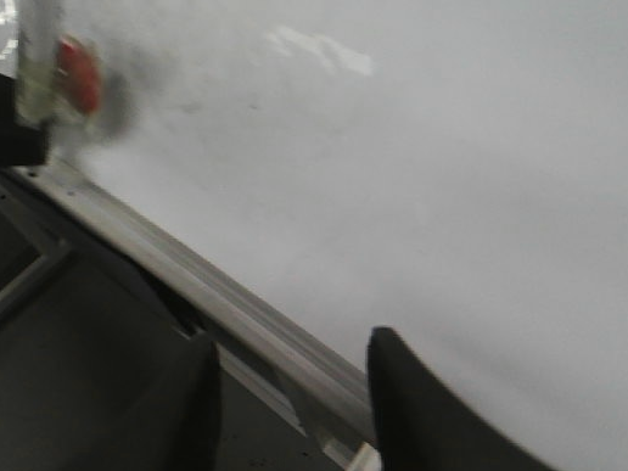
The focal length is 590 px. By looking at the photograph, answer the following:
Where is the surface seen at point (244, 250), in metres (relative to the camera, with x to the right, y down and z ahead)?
(-0.031, 0.006, 0.259)

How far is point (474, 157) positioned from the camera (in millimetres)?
191

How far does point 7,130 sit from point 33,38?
0.047 meters

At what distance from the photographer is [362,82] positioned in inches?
8.36

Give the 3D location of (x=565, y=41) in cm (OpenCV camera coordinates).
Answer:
(7.4, -5.7, 17.9)

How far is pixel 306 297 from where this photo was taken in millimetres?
243

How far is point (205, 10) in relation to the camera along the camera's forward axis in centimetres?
25.5

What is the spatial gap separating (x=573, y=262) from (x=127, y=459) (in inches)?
5.63

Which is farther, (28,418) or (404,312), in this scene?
(28,418)

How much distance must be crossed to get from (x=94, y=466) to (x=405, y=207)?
15.3 cm

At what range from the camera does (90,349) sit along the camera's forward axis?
1.113 meters

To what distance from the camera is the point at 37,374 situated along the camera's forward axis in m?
1.116

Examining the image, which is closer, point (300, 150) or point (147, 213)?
point (300, 150)

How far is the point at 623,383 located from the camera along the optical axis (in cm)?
17.6

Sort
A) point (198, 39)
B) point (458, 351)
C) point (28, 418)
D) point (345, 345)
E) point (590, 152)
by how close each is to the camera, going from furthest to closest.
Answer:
1. point (28, 418)
2. point (198, 39)
3. point (345, 345)
4. point (458, 351)
5. point (590, 152)

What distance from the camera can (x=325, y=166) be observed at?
0.228 m

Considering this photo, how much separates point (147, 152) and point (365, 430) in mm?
166

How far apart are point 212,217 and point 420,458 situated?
18.8 cm

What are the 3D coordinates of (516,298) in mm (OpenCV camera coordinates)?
(63, 20, 190)

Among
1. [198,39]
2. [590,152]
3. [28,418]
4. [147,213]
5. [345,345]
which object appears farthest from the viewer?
[28,418]

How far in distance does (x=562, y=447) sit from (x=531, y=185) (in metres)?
0.079

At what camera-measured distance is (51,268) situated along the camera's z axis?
1.176 meters
